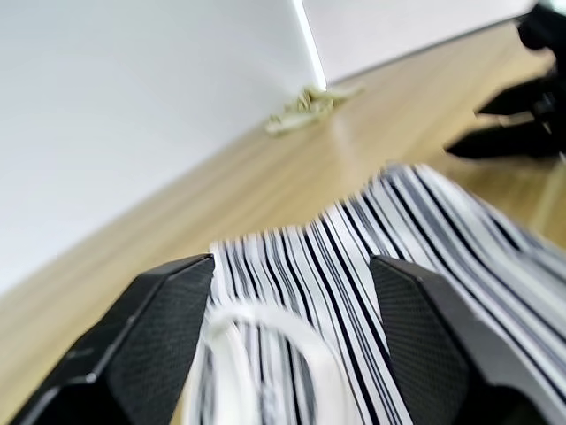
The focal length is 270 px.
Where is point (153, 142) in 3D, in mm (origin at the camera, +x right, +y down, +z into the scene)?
(-314, -206, 631)

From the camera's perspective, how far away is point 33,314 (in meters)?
0.390

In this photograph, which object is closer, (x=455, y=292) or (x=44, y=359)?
(x=455, y=292)

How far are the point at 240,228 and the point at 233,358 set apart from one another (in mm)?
183

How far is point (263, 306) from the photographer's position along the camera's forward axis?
0.739 feet

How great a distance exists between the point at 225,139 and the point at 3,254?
1.707 ft

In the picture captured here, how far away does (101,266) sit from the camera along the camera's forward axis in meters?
0.442

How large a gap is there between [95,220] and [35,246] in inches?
4.36

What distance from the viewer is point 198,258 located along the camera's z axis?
3.56 inches

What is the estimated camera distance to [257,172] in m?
0.520

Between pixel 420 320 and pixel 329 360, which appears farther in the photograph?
pixel 329 360

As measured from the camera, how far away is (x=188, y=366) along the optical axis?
0.260 ft

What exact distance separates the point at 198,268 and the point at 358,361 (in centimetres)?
12.6

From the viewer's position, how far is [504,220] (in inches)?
7.56

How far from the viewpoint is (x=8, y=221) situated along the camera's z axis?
479 millimetres

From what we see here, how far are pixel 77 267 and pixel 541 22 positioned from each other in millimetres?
661

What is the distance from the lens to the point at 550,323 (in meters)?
0.139

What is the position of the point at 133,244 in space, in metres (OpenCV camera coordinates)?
(-0.265, 0.025, 0.465)

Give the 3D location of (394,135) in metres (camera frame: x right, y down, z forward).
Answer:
(0.159, -0.141, 0.396)

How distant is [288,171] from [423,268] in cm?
39.5

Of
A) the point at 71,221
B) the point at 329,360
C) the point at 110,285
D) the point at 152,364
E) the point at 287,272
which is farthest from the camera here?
the point at 71,221

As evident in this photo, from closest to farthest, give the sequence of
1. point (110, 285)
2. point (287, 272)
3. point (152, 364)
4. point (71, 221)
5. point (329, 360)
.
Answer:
point (152, 364)
point (329, 360)
point (287, 272)
point (110, 285)
point (71, 221)

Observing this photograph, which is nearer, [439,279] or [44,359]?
[439,279]
